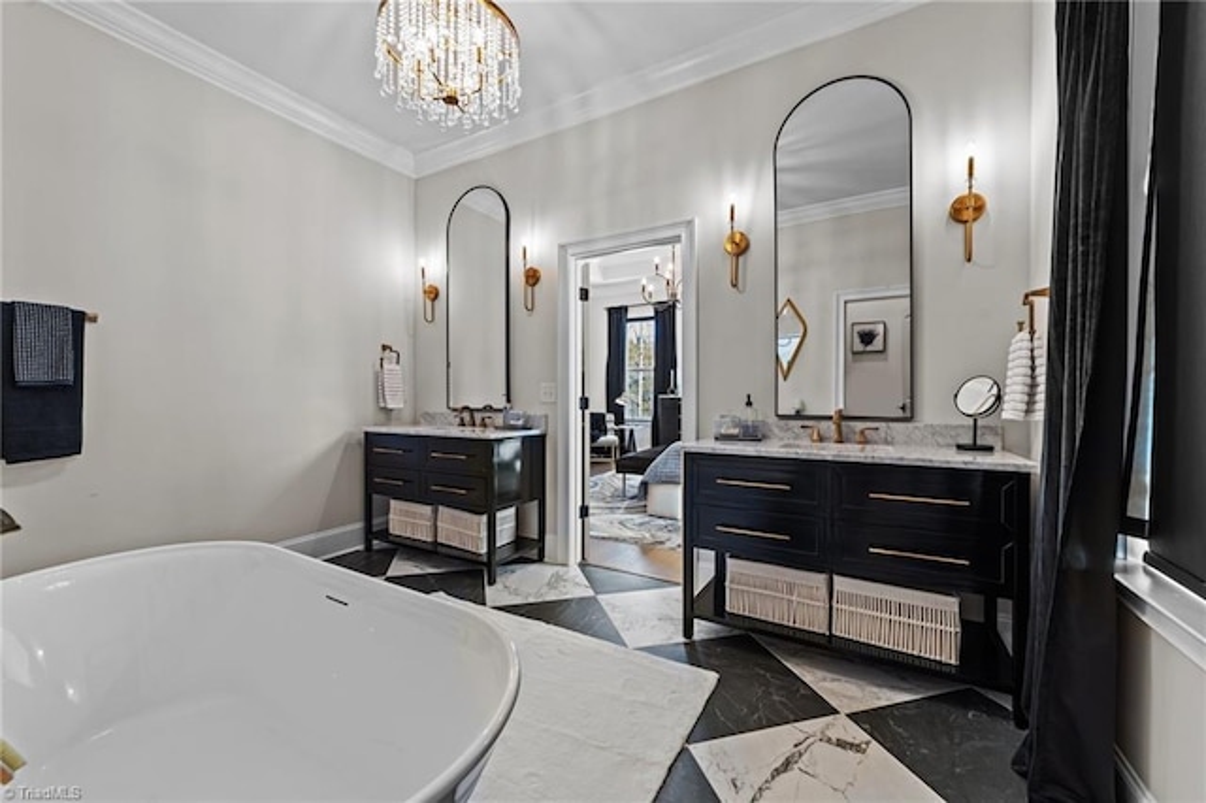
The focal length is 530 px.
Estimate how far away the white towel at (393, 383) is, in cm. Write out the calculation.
Edge pixels: (391, 362), (391, 410)
Actual span: about 35.5 cm
Apparent span = 410 - 362 = 48 px
Distance = focal length * actual span / apparent span = 530 * 35.5 / 48 = 392.0 cm
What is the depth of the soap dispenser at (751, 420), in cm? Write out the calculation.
Edge pixels: (746, 393), (752, 440)
Actual span: about 25.1 cm
Apparent span = sqrt((752 - 746)^2 + (440 - 393)^2) = 47 px
Distance = focal length * actual span / apparent span = 530 * 25.1 / 47 = 283.0 cm
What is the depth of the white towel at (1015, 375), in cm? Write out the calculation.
Edge pixels: (1023, 329), (1014, 420)
Actual span: about 33.8 cm
Apparent span = sqrt((1023 - 1014)^2 + (420 - 329)^2) = 91 px
Distance = focal length * actual span / apparent span = 530 * 33.8 / 91 = 196.9 cm
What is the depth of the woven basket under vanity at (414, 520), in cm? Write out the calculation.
Edge pixels: (387, 520), (435, 520)
Actual span: about 31.8 cm
Apparent span = 435 - 387 = 48 px
Distance = focal length * actual span / apparent span = 530 * 31.8 / 48 = 351.1 cm
